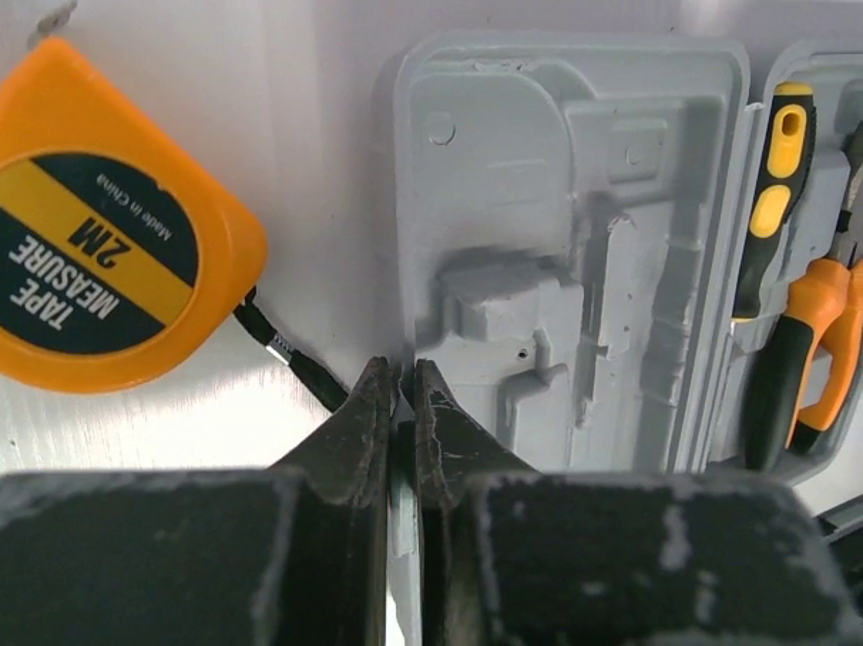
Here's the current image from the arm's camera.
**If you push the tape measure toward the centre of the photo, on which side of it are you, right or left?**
Left

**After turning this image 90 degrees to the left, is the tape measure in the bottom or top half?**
Bottom

